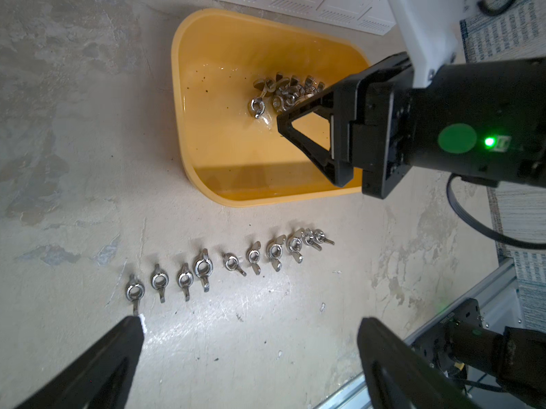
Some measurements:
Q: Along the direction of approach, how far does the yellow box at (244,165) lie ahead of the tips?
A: 0.195 m
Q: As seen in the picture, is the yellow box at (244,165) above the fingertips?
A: yes
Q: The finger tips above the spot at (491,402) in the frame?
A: yes
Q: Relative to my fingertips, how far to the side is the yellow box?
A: left 0.011 m
